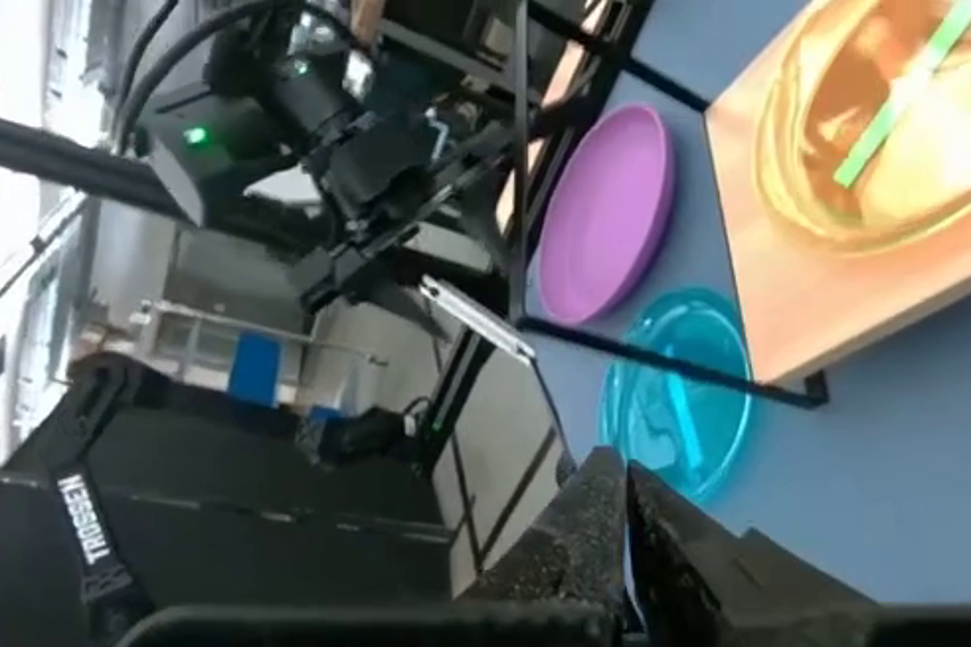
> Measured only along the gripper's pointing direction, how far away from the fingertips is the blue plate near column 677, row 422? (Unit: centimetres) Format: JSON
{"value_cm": 28.9}
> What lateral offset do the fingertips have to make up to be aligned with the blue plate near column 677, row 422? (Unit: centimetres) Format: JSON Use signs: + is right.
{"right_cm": 7.4}
